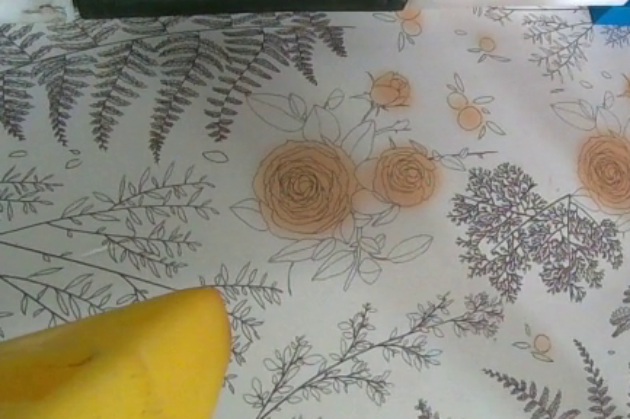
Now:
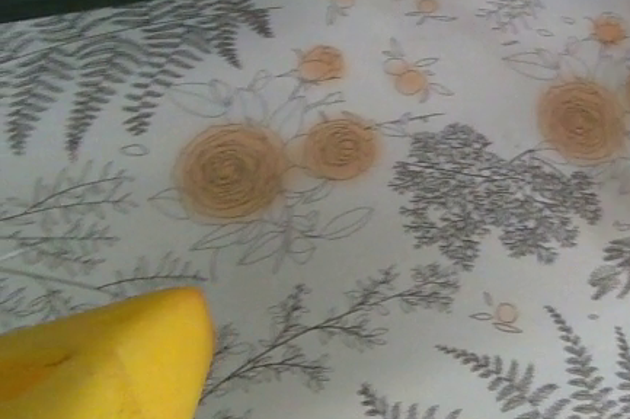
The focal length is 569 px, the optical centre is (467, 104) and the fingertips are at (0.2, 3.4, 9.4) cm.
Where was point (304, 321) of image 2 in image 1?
[370, 338]
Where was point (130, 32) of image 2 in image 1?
[211, 33]
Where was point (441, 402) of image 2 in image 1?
out of view
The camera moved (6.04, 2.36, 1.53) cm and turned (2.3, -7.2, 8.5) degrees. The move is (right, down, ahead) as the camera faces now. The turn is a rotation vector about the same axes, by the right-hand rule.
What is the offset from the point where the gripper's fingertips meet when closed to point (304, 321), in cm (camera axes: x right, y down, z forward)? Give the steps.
Match in image 1: (370, 338)
Lens distortion: small
Corrected for the turn = (370, 338) rotated by (-2.3, 7.2, -8.5) degrees = (479, 369)
Parallax in x = 479 - 304 = 175 px
Pixels from centre = 479 - 467 = 12 px
Depth = (focal length · move right - pixels from centre · move ahead) / parallax = (569 · 6.04 - 12 · 1.53) / 175 = (3436.76 - 18.36) / 175 = 3418.4 / 175 = 19.5 cm
Right of the camera = (x - centre x) · depth / focal length = (304 - 467) · 19.5 / 569 = -5.6 cm
Down from the camera = (y - centre y) · depth / focal length = (321 - 104) · 19.5 / 569 = 7.4 cm
From the fingertips = (right, down, depth) - fingertips = (-5.6, 7.4, 19.5) - (0.2, 3.4, 9.4) = (-5.8, 4.0, 10.1) cm
Between the fingers? no
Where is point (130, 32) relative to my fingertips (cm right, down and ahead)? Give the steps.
Match in image 1: (211, 33)
Lens distortion: small
Corrected for the turn = (211, 33) rotated by (-2.3, 7.2, -8.5) degrees = (288, 90)
Parallax in x = 288 - 130 = 158 px
Pixels from centre = 288 - 467 = -179 px
Depth = (focal length · move right - pixels from centre · move ahead) / parallax = (569 · 6.04 - (-179) · 1.53) / 158 = (3436.76 - (-273.87)) / 158 = 3710.63 / 158 = 23.5 cm
Right of the camera ≈ -14.1 cm
Down from the camera ≈ -3.0 cm
From the fingertips = (right, down, depth) - fingertips = (-14.1, -3.0, 23.5) - (0.2, 3.4, 9.4) = (-14.3, -6.4, 14.1) cm
Between the fingers? no
